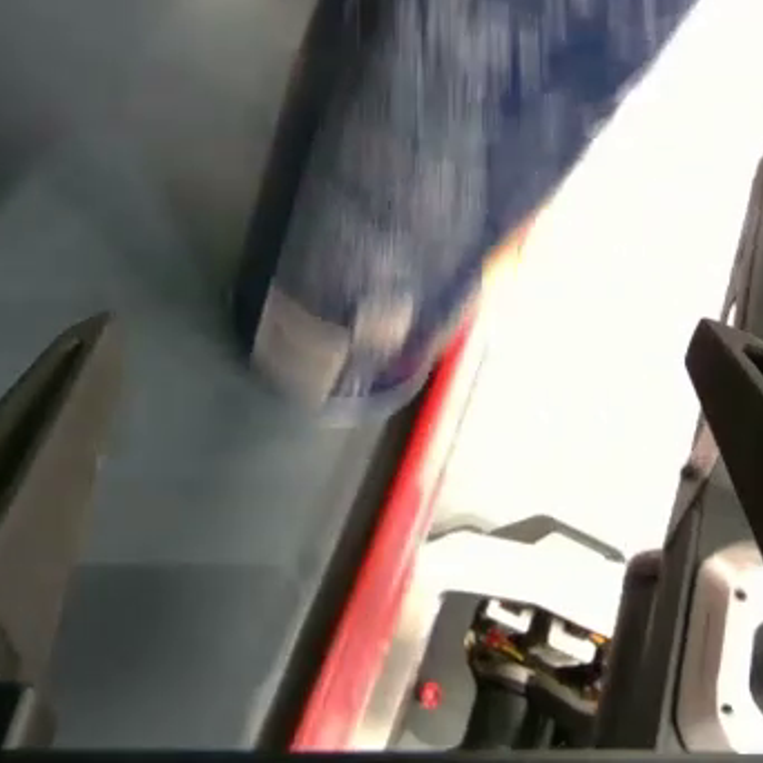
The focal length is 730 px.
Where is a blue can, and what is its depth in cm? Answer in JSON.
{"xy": [474, 59], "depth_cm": 11.3}
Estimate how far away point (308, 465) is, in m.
0.208
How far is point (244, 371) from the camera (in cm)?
21.6
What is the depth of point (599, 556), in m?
1.045
